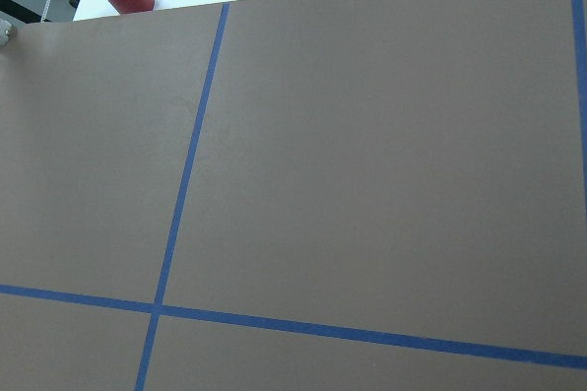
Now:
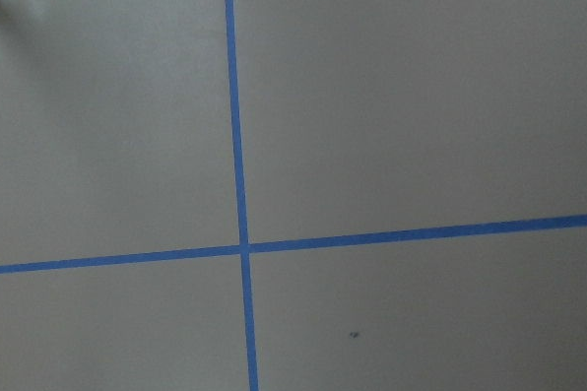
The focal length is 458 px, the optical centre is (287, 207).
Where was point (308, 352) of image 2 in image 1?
out of view
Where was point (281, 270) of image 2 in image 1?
[184, 338]
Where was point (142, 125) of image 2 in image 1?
[101, 170]
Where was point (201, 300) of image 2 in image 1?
[101, 352]
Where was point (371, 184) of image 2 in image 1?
[289, 272]
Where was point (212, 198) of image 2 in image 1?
[141, 252]
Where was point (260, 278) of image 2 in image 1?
[163, 342]
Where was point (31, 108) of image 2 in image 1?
[12, 134]
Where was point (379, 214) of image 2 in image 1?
[290, 303]
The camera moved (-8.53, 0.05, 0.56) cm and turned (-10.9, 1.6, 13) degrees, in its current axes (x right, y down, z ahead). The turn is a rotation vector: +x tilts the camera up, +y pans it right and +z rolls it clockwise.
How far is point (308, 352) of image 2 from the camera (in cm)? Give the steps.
Same point in image 1: out of view, so can't triangulate
Depth ≈ 44.7 cm
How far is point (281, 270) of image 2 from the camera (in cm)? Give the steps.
Same point in image 1: (184, 338)
Lens distortion: small
With the camera's turn undone = (184, 338) rotated by (10.9, -1.6, -13) degrees = (196, 269)
Parallax in x = 196 − 281 = -85 px
Pixels from centre = 196 − 287 = -91 px
Depth = (focal length × move right − pixels from centre × move ahead) ÷ parallax = (458 × (-8.53) − (-91) × 0.56) ÷ (-85) = (-3906.74 − (-50.96)) ÷ (-85) = -3855.78 ÷ (-85) = 45.4 cm
